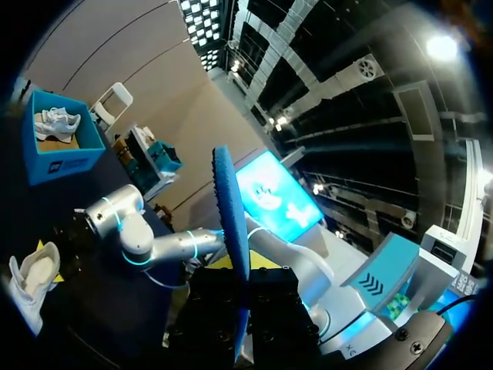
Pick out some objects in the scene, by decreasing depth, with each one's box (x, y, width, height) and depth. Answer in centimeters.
1. large display screen: [236, 151, 87, 91]; 180.0 cm
2. metal shelf: [128, 125, 48, 76]; 153.9 cm
3. teal shoe box: [148, 140, 34, 33]; 144.5 cm

